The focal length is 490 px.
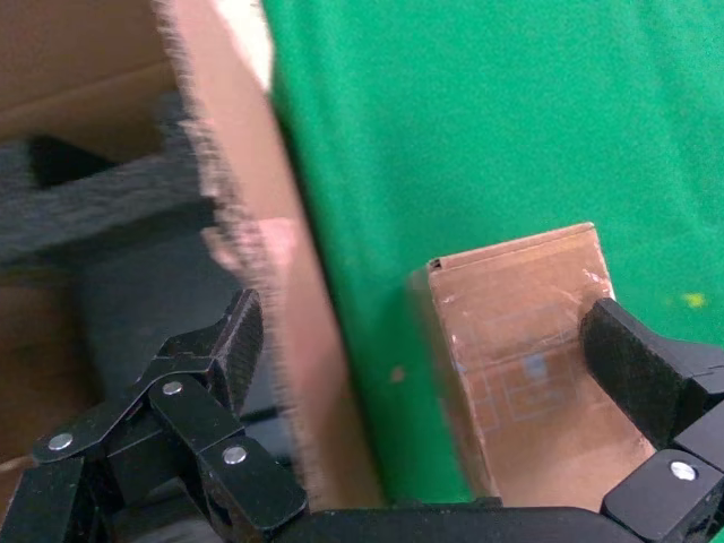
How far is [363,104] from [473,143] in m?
0.06

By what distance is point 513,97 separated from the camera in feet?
0.78

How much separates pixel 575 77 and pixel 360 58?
0.11 metres

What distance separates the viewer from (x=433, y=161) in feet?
0.79

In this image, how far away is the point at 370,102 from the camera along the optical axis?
0.25 metres

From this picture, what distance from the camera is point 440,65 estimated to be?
0.794ft

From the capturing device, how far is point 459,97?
0.24 m

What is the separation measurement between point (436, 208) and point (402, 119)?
48 millimetres

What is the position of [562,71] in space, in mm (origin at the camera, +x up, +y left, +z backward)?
(97, -98, -235)

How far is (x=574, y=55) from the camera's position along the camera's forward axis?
234mm

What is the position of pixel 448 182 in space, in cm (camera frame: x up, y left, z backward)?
(4.4, -4.3, -24.0)

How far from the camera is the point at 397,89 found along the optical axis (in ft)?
0.80

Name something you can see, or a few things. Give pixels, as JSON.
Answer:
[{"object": "cardboard box", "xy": [523, 352]}, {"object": "carton", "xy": [284, 284]}]

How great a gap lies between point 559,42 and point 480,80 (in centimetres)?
4.3

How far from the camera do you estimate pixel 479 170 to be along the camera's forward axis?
238 mm
